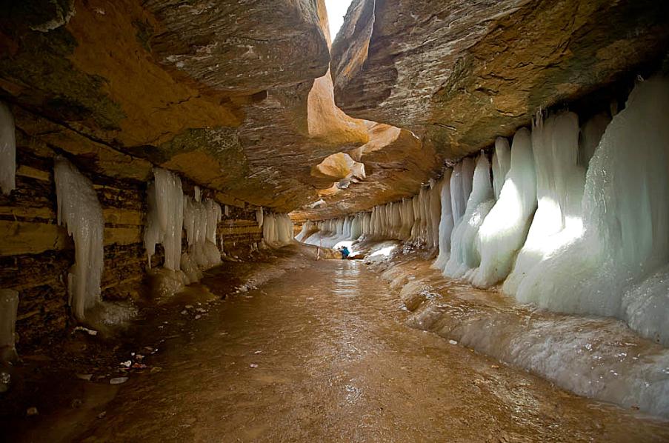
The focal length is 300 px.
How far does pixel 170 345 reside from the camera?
4285mm

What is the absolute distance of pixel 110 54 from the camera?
3.31m

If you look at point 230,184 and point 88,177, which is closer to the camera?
point 88,177

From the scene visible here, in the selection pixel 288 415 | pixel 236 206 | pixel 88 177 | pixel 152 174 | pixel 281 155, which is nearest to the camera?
pixel 288 415

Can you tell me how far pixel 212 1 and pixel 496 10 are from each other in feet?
9.63

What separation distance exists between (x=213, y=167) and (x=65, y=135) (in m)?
3.57

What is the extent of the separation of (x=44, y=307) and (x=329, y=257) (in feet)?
48.7

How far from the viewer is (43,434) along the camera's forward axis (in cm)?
231

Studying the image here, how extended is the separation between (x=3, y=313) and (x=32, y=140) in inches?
90.0

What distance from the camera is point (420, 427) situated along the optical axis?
2.35 meters

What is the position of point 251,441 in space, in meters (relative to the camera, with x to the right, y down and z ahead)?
(-0.62, 1.64, 2.21)

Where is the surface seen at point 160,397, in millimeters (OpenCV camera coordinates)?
(-1671, 1689, 2848)

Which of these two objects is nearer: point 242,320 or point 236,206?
point 242,320

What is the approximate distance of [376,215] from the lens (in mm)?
19172

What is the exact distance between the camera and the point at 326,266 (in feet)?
47.4

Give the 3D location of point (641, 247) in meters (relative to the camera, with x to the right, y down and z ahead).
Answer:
(3.54, 0.30, 3.41)

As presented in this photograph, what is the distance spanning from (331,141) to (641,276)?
6.37m

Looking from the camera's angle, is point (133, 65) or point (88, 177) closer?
point (133, 65)

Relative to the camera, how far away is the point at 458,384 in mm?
3006

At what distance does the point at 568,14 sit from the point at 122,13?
14.9 feet

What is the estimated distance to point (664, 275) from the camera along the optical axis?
9.85 ft

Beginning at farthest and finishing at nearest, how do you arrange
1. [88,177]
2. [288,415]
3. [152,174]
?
[152,174] > [88,177] > [288,415]

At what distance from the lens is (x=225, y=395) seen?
9.44ft
